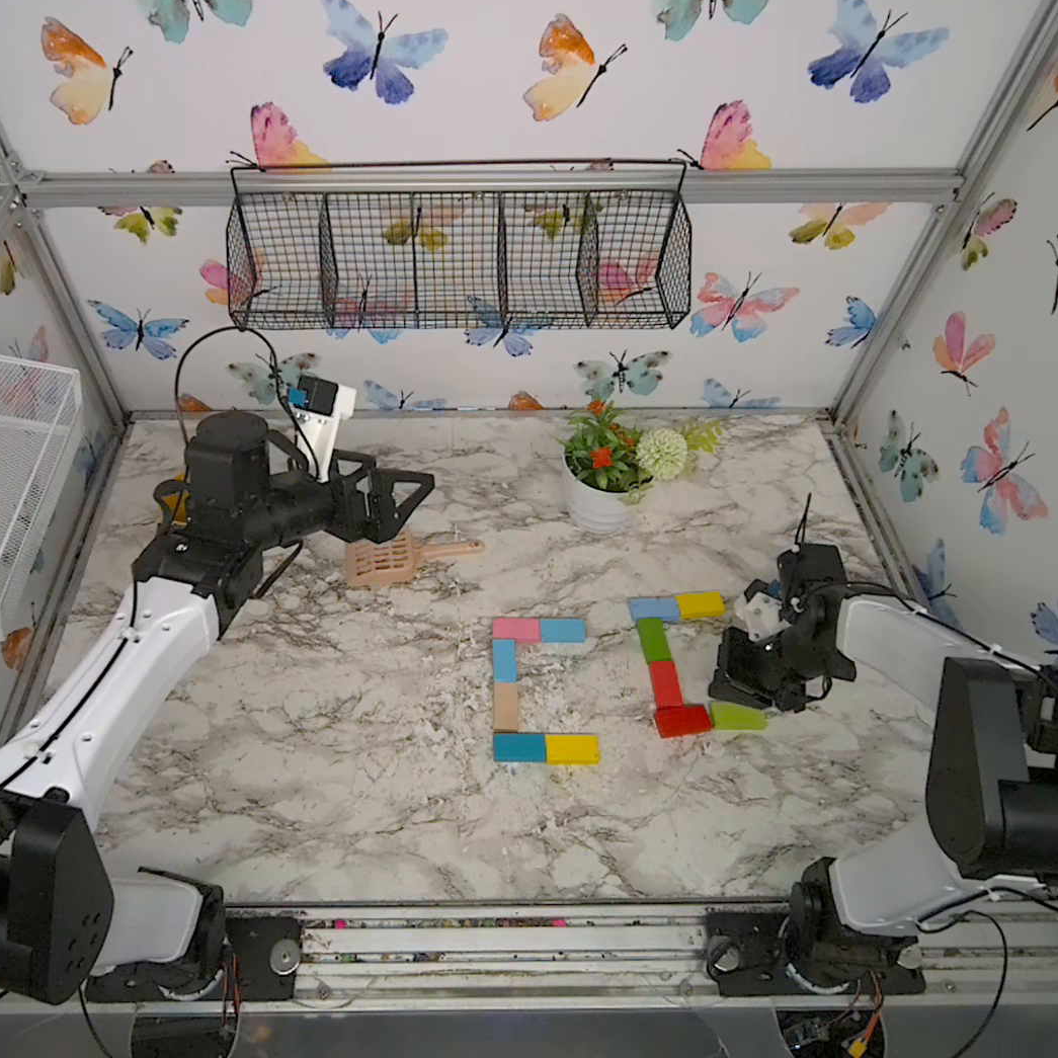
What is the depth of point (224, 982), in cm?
73.5
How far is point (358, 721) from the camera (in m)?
0.910
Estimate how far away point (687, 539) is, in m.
1.084
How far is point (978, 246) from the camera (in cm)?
96.4
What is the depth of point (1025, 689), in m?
0.500
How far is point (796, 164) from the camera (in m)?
0.953
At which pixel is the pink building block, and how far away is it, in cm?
(524, 631), 97.9 cm
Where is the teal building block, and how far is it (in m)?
(515, 746), 0.890 m
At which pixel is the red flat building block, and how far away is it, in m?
(667, 689), 0.936 m
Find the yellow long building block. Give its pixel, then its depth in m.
(710, 603), 0.995 m
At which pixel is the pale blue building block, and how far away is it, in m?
(643, 608), 1.004 m
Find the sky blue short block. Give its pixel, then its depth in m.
(552, 631), 0.984 m
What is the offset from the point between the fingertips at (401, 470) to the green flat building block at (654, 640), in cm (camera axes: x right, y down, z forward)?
31.6, 21.6, 21.5
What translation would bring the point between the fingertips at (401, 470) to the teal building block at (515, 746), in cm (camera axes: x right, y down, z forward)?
12.7, 32.0, 11.7
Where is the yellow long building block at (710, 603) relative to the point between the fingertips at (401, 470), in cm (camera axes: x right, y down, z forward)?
39.0, 16.9, 22.2
